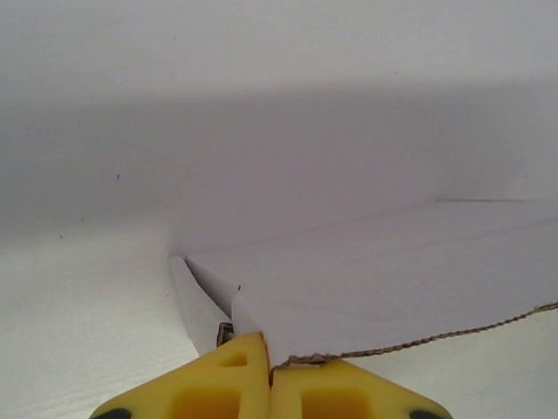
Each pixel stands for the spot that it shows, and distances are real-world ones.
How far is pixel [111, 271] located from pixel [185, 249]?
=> 1.3 inches
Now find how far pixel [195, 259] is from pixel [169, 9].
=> 4.5 inches
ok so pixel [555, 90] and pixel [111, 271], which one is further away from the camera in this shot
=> pixel [555, 90]
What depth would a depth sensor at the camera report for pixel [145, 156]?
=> 7.8 inches
